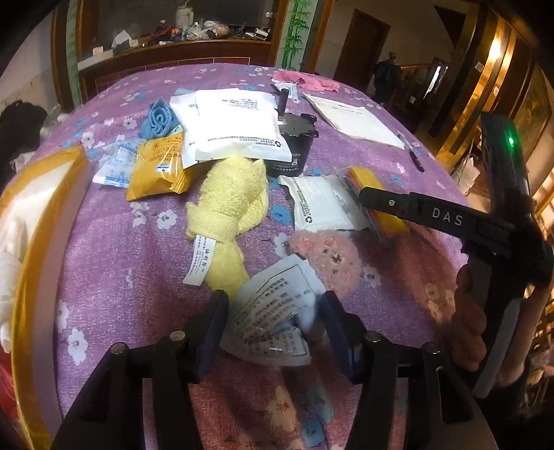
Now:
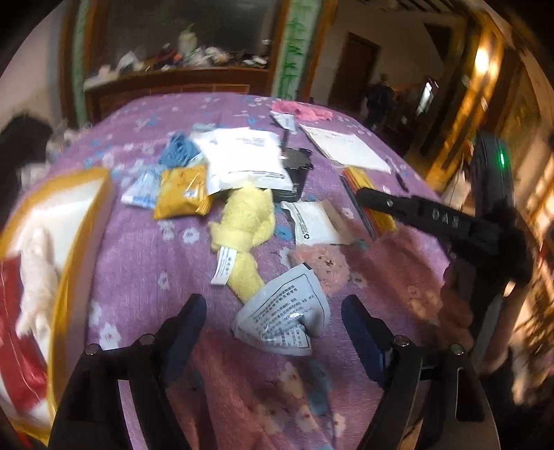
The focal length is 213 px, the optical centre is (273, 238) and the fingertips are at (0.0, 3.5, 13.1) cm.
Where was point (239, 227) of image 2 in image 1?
[219, 210]
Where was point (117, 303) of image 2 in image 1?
[84, 305]
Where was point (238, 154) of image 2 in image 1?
[223, 118]
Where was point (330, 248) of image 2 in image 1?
[337, 235]
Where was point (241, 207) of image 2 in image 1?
[222, 183]
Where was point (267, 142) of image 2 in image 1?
[261, 104]
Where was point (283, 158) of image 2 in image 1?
[280, 123]
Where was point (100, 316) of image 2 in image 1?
[67, 319]
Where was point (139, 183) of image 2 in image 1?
[112, 160]
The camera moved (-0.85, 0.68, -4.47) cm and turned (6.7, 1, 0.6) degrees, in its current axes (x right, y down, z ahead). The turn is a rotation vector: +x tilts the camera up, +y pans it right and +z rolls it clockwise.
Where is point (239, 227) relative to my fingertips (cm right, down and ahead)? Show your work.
Match in image 1: (219, 210)
Lens distortion: small
With the camera's turn undone = (219, 210) rotated by (-6.7, -1, -0.6) degrees = (215, 236)
Disparity in x = 215 - 239 = -24 px
Pixels from centre = 215 - 273 = -58 px
Depth = (focal length · move right - pixels from centre · move ahead) / disparity = (213 · (-0.85) - (-58) · (-4.47)) / (-24) = (-181.05 - 259.26) / (-24) = -440.31 / (-24) = 18.3 cm
Right of the camera = (x - centre x) · depth / focal length = (239 - 273) · 18.3 / 213 = -2.9 cm
Down from the camera = (y - centre y) · depth / focal length = (227 - 238) · 18.3 / 213 = -0.9 cm
From the fingertips = (right, down, depth) - fingertips = (-2.9, -0.9, 18.3) - (0.0, 3.5, 13.1) = (-2.9, -4.4, 5.2) cm
Between the fingers? no
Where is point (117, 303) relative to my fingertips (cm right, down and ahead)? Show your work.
Match in image 1: (84, 305)
Lens distortion: too large to triangulate
Depth ≈ 14.2 cm
Right of the camera ≈ -13.5 cm
Down from the camera ≈ 5.7 cm
From the fingertips = (right, down, depth) - fingertips = (-13.5, 5.7, 14.2) - (0.0, 3.5, 13.1) = (-13.5, 2.2, 1.1) cm
Between the fingers? no
